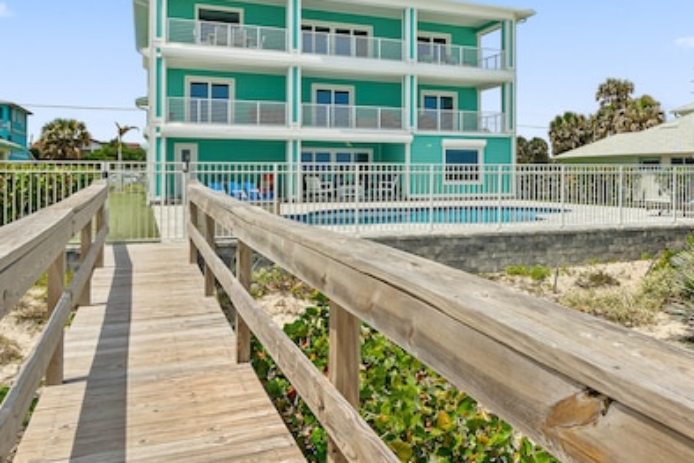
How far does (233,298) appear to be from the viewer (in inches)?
149

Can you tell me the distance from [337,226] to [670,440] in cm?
1238

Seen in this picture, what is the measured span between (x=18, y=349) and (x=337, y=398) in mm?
6805

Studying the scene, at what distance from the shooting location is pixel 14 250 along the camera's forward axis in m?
2.12

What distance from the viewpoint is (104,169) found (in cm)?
1193

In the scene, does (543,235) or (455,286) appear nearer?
(455,286)

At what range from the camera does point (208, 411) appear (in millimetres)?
3509

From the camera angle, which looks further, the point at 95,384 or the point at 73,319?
the point at 73,319

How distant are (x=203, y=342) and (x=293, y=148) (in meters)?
19.1

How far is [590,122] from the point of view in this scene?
132 ft

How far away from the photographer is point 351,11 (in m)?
25.1

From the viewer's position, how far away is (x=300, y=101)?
23441mm

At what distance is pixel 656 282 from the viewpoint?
9946 mm

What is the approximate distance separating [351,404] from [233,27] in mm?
22496

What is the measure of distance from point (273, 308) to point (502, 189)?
773 cm

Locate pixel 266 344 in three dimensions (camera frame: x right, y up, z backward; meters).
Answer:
(-0.36, -0.52, -2.94)

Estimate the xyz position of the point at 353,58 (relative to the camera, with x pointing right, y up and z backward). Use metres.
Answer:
(0.28, 7.04, -23.83)

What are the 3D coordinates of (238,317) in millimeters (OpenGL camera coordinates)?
(-675, -543, -4011)

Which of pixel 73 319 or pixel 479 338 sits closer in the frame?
pixel 479 338

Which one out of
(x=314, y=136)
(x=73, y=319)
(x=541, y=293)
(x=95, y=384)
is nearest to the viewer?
(x=95, y=384)

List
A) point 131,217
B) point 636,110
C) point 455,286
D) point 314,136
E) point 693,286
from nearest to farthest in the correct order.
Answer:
point 455,286 < point 693,286 < point 131,217 < point 314,136 < point 636,110

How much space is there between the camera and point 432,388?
13.4ft

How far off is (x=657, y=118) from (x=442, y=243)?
3411 centimetres
